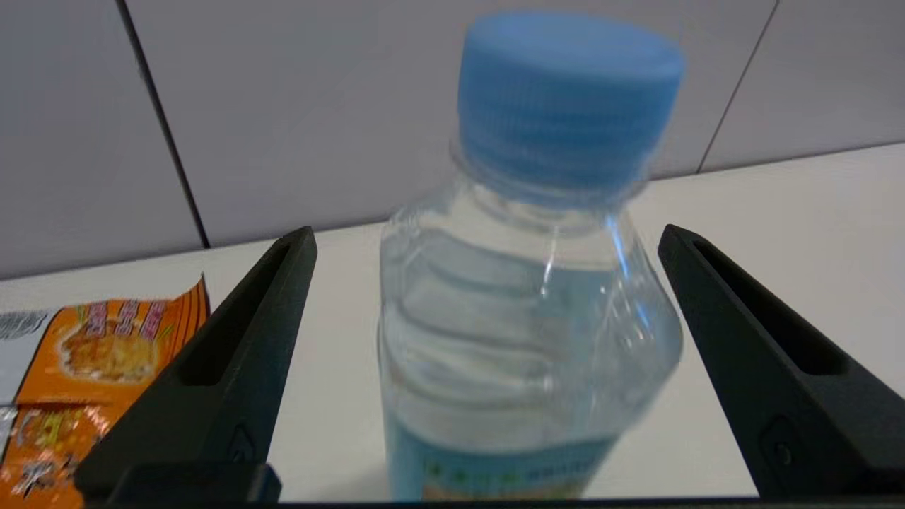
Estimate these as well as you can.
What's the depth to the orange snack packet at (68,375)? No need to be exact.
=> ~17 centimeters.
